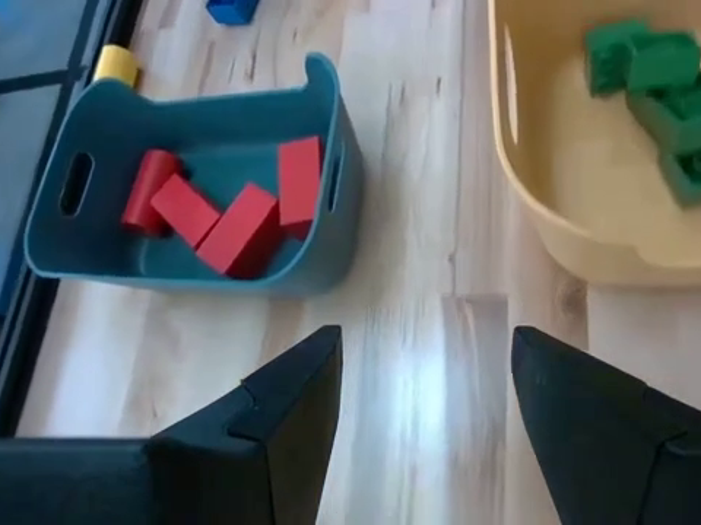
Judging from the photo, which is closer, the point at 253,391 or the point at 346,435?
the point at 253,391

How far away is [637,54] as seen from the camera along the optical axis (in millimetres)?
229

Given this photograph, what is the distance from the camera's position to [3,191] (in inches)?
73.12

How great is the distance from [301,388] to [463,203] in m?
0.25

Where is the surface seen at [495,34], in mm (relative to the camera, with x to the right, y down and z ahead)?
(61, -95, 193)

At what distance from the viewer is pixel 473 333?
0.27m

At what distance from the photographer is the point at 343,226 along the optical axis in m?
0.29

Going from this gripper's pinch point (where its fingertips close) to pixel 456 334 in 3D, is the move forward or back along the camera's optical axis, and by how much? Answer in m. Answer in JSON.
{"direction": "forward", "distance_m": 0.168}

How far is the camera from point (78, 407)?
35.9 centimetres

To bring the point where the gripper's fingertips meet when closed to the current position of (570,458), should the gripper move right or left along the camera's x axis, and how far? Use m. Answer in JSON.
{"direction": "right", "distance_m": 0.018}

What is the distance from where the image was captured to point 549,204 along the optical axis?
10.84 inches

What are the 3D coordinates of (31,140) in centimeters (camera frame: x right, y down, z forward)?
(-121.3, -46.6, 189.8)

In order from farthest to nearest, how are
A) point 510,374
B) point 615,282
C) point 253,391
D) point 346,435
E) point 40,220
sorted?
1. point 40,220
2. point 346,435
3. point 510,374
4. point 615,282
5. point 253,391

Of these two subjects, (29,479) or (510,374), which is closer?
(29,479)

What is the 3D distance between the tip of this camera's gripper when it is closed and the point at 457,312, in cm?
17.8

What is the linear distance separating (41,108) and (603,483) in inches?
91.93

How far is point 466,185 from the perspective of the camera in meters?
0.30

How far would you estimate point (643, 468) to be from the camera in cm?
5.8

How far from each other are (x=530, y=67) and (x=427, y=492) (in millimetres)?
259

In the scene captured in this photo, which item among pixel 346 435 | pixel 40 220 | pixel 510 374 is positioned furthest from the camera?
pixel 40 220

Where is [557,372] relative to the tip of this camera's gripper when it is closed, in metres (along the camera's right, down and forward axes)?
(0.017, -0.001, -0.028)

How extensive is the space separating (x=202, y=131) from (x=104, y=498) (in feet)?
1.19

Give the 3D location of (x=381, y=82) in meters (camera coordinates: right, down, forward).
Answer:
(0.024, -0.135, 0.353)

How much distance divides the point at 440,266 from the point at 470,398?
82 mm

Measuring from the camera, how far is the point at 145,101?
352 millimetres

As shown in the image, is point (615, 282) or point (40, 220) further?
point (40, 220)

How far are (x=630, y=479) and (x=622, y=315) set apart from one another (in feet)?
0.71
